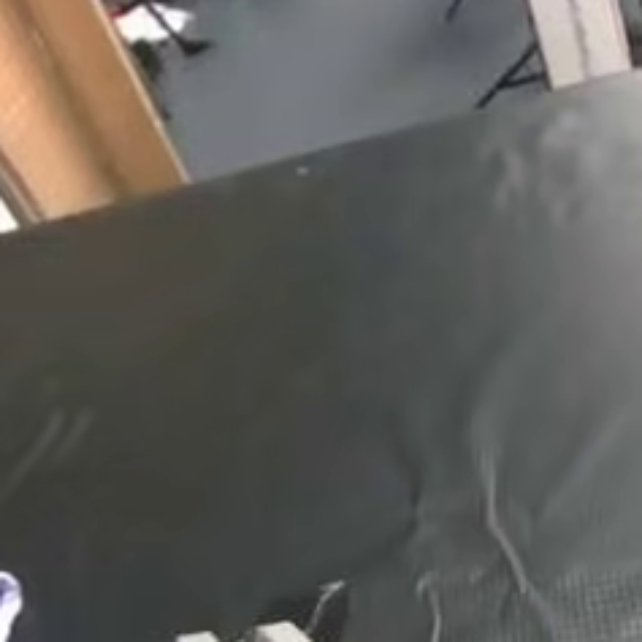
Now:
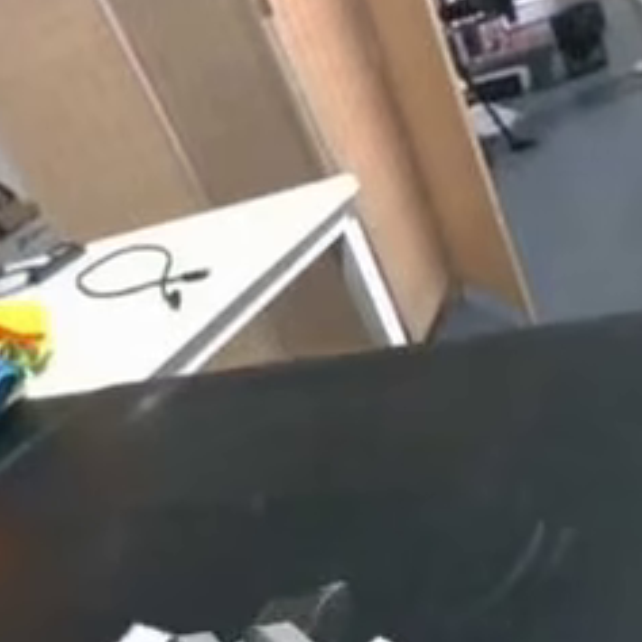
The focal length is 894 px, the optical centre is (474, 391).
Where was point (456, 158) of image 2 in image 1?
[95, 51]
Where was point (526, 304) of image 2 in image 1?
hidden
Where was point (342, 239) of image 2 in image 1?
out of view
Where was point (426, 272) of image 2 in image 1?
[87, 191]
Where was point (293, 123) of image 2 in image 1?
out of view
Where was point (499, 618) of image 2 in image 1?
[1, 520]
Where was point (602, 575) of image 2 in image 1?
[117, 454]
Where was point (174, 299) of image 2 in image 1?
out of view
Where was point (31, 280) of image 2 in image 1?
out of view
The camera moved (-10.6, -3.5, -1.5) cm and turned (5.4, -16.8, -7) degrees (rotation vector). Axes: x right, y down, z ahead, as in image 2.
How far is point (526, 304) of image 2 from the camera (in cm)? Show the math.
Same point in image 1: hidden, so can't triangulate
Depth ≈ 248.0 cm
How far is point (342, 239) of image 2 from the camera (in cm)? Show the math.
Same point in image 1: out of view, so can't triangulate
Depth ≈ 136.8 cm
